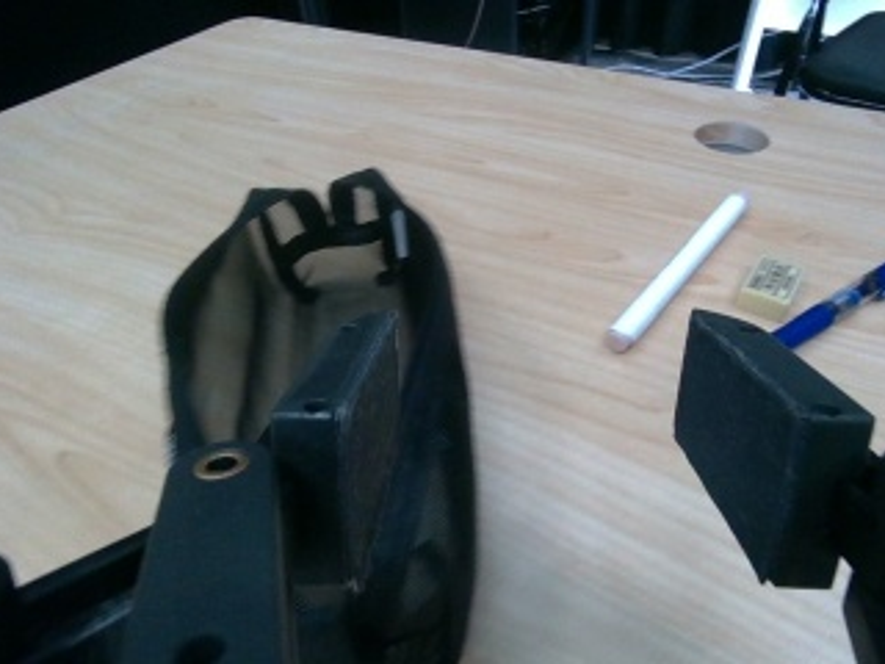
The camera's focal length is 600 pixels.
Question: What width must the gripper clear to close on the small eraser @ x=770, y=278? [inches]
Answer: 0.8

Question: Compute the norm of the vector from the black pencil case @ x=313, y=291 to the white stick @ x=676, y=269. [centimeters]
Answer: 18.1

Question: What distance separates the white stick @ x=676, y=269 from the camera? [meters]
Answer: 0.295

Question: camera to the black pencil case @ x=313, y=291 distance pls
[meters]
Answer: 0.305

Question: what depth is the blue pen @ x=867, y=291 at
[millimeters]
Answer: 281

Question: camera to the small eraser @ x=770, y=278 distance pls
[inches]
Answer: 11.2

